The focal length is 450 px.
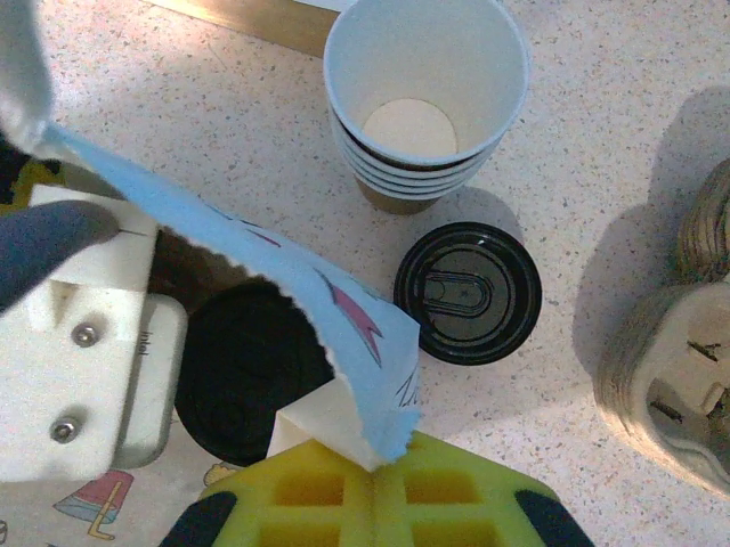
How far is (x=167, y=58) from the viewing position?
13.48 inches

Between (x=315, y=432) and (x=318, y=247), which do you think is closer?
(x=315, y=432)

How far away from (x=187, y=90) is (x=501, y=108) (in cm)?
24.9

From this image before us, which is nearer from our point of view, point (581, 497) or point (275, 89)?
point (581, 497)

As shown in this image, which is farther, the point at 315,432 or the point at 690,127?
the point at 690,127

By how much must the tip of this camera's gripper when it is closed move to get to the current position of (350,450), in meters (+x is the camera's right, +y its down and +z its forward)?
(-0.004, -0.007, -0.022)

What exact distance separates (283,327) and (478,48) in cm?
16.1

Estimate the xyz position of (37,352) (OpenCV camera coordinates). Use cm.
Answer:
(-6.5, 1.5, 8.7)

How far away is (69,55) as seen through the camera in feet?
1.123

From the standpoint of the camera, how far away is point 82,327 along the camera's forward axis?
93mm

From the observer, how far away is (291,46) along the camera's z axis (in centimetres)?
34.0

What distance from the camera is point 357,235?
325mm

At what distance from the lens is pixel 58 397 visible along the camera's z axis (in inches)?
3.54

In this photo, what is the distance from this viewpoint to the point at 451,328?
29.4 centimetres

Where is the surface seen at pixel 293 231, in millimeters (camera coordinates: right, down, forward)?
(-53, -34, 325)

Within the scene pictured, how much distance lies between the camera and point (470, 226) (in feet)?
0.924

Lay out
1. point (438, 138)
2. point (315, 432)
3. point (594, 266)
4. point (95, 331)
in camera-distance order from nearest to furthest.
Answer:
1. point (315, 432)
2. point (95, 331)
3. point (438, 138)
4. point (594, 266)

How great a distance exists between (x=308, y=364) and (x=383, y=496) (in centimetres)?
14.4

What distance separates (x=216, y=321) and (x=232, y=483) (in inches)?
5.93

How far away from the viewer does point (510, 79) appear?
19.8cm

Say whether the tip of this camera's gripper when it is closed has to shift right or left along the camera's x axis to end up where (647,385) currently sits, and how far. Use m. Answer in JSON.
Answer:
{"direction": "right", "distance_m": 0.148}

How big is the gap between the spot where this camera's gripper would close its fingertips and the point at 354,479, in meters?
0.026

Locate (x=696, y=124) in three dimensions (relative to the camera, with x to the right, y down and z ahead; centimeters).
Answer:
(25.2, -11.7, 33.8)

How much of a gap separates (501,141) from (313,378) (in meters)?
0.235

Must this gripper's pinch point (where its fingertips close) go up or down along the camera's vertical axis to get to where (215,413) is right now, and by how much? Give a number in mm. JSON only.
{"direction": "down", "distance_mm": 26}

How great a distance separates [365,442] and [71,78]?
0.396 meters

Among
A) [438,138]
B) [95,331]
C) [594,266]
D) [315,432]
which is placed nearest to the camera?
[315,432]
